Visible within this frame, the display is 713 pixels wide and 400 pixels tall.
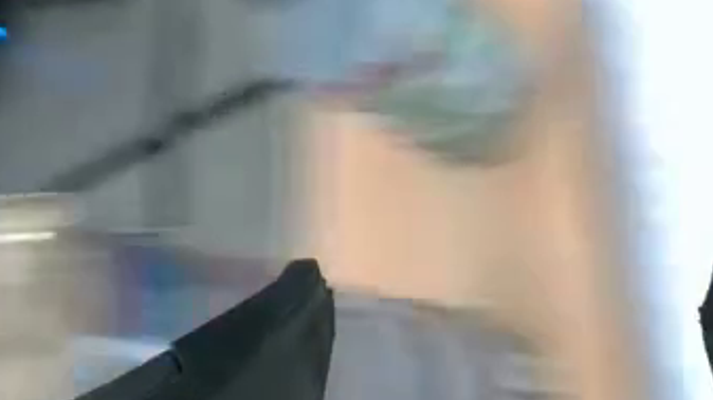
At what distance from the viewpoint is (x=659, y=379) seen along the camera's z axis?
0.35 m

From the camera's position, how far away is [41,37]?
2.98 meters

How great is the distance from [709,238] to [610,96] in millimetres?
111

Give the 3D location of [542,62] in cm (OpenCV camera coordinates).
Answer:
(11.1, -8.2, 39.3)

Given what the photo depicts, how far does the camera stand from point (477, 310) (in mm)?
379

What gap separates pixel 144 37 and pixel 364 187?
7.119 feet

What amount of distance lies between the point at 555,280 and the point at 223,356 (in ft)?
0.99

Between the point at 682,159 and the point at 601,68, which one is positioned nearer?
the point at 682,159

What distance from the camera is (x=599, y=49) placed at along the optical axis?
1.398ft

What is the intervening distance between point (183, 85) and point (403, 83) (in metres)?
1.98

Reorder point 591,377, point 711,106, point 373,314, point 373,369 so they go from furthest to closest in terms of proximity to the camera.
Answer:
1. point 711,106
2. point 591,377
3. point 373,314
4. point 373,369

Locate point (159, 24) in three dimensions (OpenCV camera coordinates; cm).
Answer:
(-65.0, -59.3, 239.5)

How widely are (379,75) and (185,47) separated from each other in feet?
6.79

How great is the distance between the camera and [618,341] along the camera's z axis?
12.75 inches

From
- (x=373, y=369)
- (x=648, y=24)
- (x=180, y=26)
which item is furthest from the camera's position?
(x=180, y=26)

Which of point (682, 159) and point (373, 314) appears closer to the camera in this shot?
point (373, 314)

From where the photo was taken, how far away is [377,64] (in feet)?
0.97

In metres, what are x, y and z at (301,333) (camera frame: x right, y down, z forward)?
(-0.007, 0.017, 0.090)

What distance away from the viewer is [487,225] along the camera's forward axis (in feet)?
1.28

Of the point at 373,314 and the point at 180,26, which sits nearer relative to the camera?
the point at 373,314

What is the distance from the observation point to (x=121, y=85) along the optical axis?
2.44 metres

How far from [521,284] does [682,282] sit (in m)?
0.09

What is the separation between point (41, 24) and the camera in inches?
118.88
